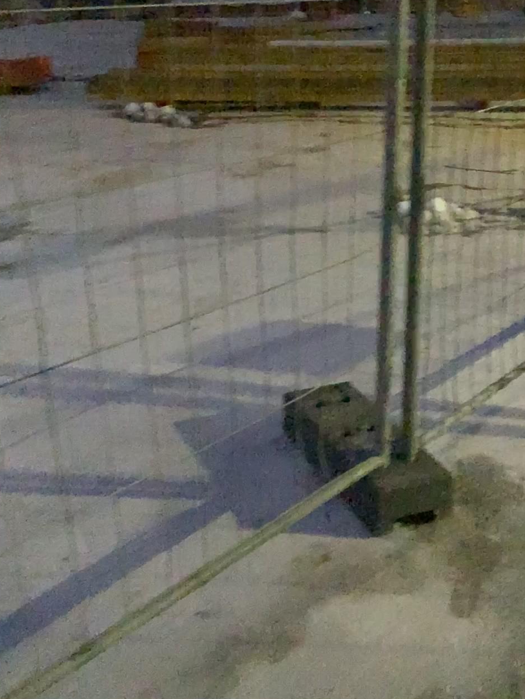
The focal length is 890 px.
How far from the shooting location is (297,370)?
3250mm

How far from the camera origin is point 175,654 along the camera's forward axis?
1971mm

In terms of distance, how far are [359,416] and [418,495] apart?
0.37m

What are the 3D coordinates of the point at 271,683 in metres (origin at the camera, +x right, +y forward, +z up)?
(0.02, 1.89, -0.70)

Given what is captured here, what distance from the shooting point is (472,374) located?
10.9ft

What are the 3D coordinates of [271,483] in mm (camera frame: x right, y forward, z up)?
(29, 2586, -386)

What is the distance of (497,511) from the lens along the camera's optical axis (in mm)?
2462

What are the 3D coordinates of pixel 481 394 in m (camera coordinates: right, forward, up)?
(0.78, 3.14, -0.16)

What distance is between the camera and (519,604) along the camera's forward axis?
2.10 metres

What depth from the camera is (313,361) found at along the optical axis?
331 cm

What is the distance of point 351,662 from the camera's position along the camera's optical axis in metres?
1.94

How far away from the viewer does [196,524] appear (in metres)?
2.40

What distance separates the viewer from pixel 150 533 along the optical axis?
236cm
